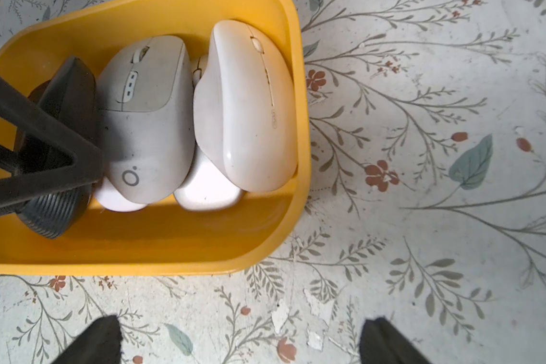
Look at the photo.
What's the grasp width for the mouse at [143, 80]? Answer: 5.7 cm
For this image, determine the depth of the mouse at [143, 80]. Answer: 20.3 cm
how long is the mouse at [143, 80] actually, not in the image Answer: 10.5 cm
